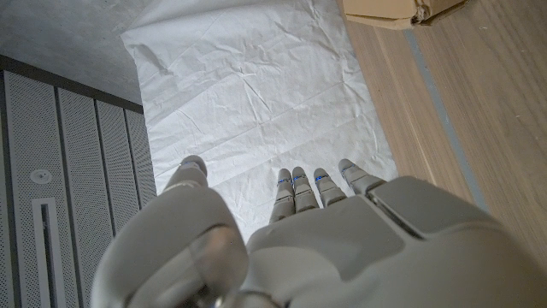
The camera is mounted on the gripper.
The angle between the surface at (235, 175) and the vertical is 1 degree.
